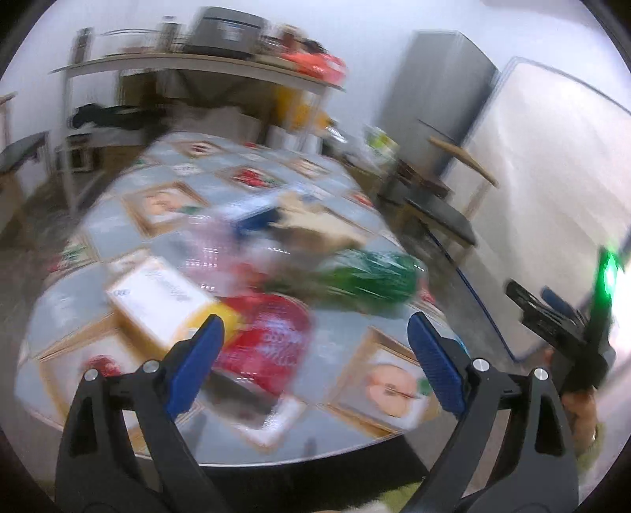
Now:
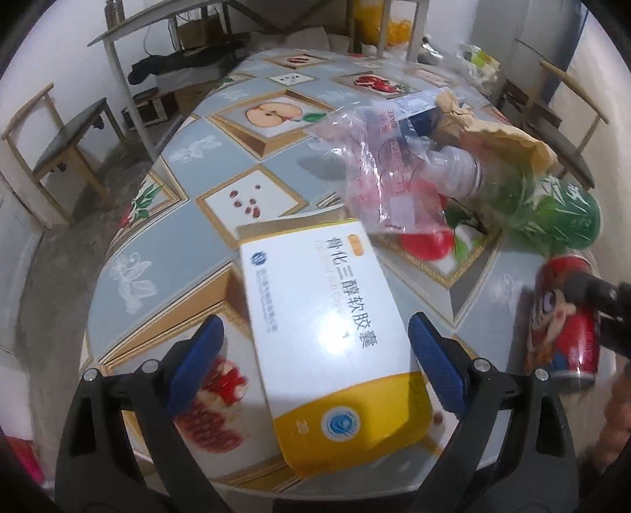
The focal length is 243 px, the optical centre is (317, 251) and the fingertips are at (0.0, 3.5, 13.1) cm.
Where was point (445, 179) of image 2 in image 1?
[259, 261]
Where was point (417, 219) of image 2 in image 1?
[236, 288]
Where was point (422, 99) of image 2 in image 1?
[266, 199]
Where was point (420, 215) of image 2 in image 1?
[240, 285]
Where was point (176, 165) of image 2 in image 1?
[95, 234]
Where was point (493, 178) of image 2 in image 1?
[298, 258]
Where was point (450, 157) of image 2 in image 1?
[265, 246]
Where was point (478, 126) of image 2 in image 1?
[295, 222]
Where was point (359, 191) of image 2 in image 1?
[199, 268]
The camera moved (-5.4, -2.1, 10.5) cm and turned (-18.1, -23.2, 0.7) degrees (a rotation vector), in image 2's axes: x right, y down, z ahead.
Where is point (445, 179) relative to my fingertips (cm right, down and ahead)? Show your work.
Match in image 1: (259, 261)
Lens distortion: too large to triangulate
Estimated depth ≈ 15.4 cm
Right of the camera ≈ 9.4 cm
Down from the camera ≈ -5.3 cm
From the fingertips = (right, down, depth) - fingertips = (9.4, -5.3, 15.4) - (0.0, 3.5, 13.1) = (9.4, -8.8, 2.3) cm
Would the fingertips close on that exact spot? no
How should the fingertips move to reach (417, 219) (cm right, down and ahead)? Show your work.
Match in image 1: (236, 288)
Lens distortion: too large to triangulate
Estimated depth ≈ 15.6 cm
Right of the camera ≈ 6.9 cm
Down from the camera ≈ -2.2 cm
From the fingertips = (right, down, depth) - fingertips = (6.9, -2.2, 15.6) - (0.0, 3.5, 13.1) = (6.9, -5.7, 2.5) cm
Would the fingertips close on that exact spot? no
